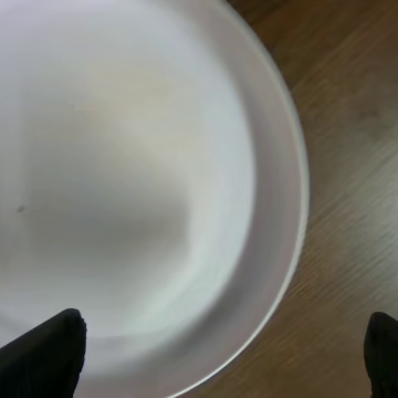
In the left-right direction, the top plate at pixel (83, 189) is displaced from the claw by 6.6 centimeters left.
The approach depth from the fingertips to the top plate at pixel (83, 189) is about 8.1 centimeters.
